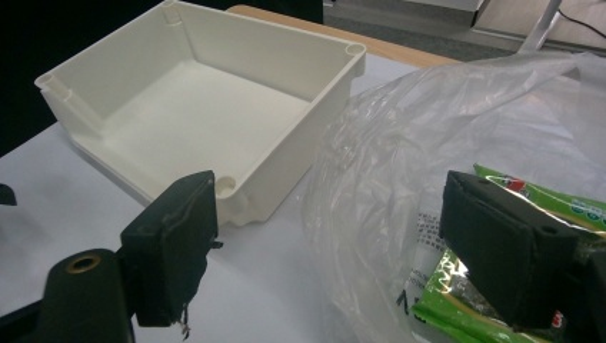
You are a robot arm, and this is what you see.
### What's the range from the camera to the green snack packets at (459, 303)? Use inches.
Around 7.7 in

### Please tell me the depth of the spot at pixel (332, 219) as seen from the camera. Use inches.
Around 7.0 in

### closest to cam between the spot at pixel (503, 130) and the spot at pixel (546, 22)?
The spot at pixel (503, 130)

### How much further from the camera does the spot at pixel (82, 80) appear to be than the spot at pixel (273, 323)? Use inches.
Around 5.0 in

### I'd like the distance from the camera to the spot at pixel (235, 90). Use inches.
Around 15.5 in

### I'm checking: the spot at pixel (435, 86) further than 20 in from the camera? (Y/N)
N

### Estimate, in the real 3D scene, the distance from the green snack packets at (459, 303) to the spot at pixel (235, 90). Use inches.
Around 12.9 in

